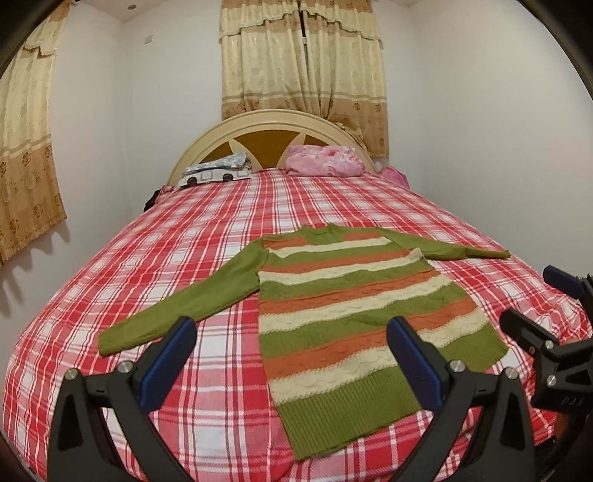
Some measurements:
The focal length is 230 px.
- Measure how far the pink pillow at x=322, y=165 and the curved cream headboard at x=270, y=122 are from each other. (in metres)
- 0.64 m
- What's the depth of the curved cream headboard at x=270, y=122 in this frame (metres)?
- 1.66 m
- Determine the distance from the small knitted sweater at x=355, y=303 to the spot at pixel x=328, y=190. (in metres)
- 0.86 m
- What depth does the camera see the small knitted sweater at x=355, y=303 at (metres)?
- 0.38 m
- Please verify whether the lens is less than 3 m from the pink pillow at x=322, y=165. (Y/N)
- Y
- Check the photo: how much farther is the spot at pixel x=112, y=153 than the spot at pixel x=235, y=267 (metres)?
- 0.93 m
